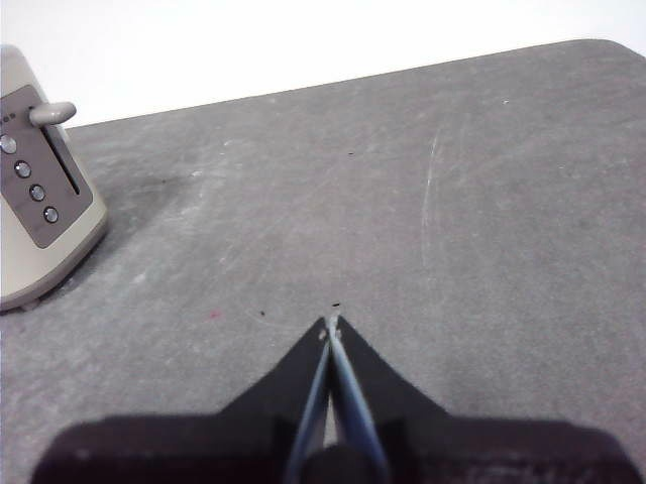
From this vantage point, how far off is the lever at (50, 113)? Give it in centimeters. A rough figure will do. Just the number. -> 35
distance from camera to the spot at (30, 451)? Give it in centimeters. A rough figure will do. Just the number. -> 26
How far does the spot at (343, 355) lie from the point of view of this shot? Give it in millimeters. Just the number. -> 104
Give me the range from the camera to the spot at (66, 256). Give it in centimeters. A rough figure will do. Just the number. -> 38
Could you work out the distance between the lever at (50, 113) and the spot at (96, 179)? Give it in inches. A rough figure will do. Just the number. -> 10
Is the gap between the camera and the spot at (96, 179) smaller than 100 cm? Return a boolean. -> True
